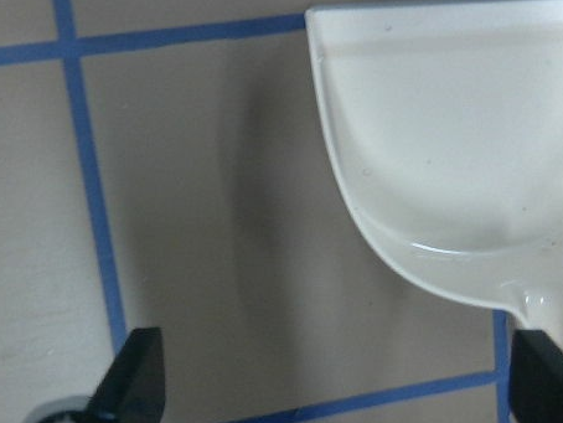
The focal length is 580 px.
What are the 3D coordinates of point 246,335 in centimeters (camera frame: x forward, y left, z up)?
(35.8, 2.2, -7.6)

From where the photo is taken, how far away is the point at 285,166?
343mm

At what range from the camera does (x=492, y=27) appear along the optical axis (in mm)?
341

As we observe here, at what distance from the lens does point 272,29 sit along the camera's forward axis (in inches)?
12.89

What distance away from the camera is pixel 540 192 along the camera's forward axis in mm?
363

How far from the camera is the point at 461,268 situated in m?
0.34

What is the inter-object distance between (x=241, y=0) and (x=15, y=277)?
202 mm

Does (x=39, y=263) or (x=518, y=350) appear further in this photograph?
(x=39, y=263)

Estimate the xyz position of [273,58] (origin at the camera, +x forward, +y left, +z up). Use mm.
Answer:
(330, 5, 87)

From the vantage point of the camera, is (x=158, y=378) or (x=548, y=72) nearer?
(x=158, y=378)

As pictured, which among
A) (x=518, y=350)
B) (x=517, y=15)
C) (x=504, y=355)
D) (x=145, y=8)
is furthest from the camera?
(x=504, y=355)

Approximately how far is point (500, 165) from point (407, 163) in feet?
0.20

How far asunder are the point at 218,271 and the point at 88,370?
9.7 cm

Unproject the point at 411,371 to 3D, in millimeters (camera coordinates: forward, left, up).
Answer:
(377, -84, -104)

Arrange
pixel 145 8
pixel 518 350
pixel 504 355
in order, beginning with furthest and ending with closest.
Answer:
pixel 504 355 > pixel 145 8 > pixel 518 350

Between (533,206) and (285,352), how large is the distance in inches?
7.16

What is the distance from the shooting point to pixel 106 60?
32.0 centimetres

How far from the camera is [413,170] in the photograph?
351mm

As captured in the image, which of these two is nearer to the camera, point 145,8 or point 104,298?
point 145,8

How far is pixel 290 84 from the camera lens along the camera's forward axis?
335mm

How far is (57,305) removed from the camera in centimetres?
34.1

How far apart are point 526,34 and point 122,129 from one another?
245 millimetres

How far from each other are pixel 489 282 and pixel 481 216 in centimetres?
5.0
